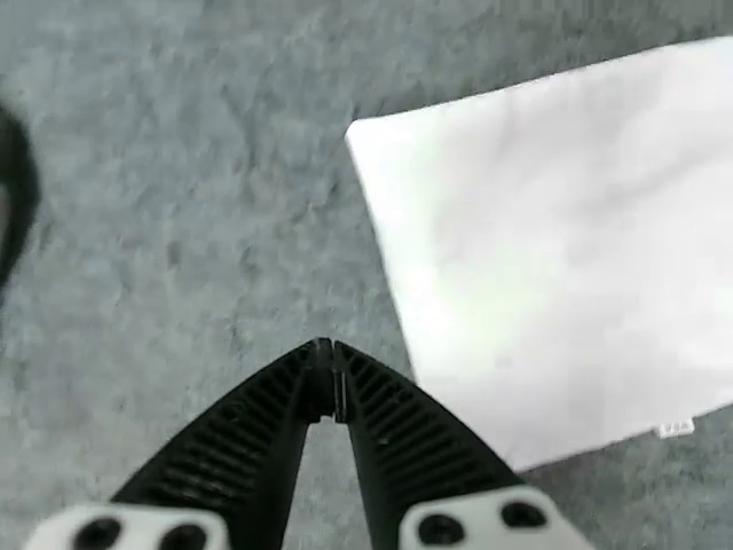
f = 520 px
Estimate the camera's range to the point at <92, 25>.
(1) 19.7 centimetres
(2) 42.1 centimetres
1
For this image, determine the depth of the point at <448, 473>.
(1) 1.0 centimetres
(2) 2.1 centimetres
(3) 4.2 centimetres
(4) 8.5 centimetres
4
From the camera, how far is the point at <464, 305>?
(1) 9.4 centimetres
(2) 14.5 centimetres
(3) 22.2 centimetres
3
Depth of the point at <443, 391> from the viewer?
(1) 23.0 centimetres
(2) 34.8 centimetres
1
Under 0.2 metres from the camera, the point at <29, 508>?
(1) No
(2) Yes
1
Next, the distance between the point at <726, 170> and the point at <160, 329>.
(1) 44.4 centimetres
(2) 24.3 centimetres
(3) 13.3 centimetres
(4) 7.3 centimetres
2
